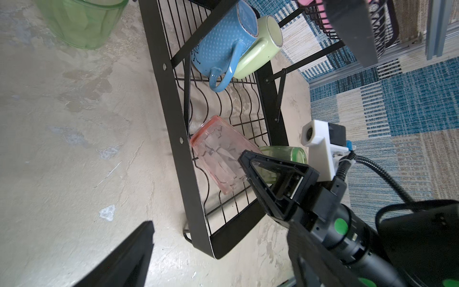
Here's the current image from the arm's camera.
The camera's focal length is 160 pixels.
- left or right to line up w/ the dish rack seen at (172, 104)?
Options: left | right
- left
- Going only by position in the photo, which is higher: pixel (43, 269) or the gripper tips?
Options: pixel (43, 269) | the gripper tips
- the gripper tips
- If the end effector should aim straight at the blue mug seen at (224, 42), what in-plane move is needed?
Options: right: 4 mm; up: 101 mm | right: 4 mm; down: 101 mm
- right: 4 mm; up: 101 mm
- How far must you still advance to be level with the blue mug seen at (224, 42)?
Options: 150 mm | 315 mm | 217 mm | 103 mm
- 217 mm
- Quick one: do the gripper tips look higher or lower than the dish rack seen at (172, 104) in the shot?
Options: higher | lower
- lower
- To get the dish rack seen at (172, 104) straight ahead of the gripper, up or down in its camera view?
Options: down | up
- up
